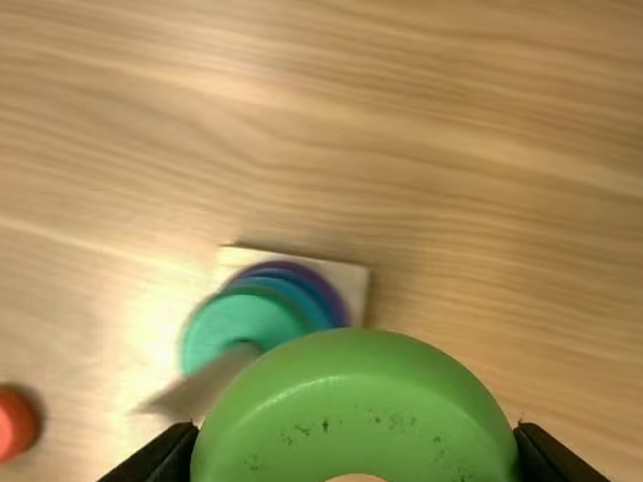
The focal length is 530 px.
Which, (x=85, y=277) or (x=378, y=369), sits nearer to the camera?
(x=378, y=369)

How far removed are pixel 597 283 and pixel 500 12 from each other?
0.167 meters

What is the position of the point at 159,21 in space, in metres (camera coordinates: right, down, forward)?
(-0.096, -0.130, 0.323)

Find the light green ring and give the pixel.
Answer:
(270, 477)

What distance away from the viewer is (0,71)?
33.3 cm

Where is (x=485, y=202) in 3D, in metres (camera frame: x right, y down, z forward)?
(0.095, -0.022, 0.304)

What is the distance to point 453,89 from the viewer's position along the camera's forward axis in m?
0.306

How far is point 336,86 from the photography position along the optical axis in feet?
1.025

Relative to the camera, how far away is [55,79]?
1.081ft

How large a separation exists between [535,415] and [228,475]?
0.273 meters

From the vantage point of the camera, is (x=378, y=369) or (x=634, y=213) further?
(x=634, y=213)

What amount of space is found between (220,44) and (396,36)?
0.103m

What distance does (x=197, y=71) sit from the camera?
321 millimetres

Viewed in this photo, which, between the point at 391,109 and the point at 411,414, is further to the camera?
the point at 391,109

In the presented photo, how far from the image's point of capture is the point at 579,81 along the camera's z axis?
0.298 m

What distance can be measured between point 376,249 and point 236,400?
23.6 cm

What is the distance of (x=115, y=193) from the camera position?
0.326 metres

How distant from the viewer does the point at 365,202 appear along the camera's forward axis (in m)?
0.311
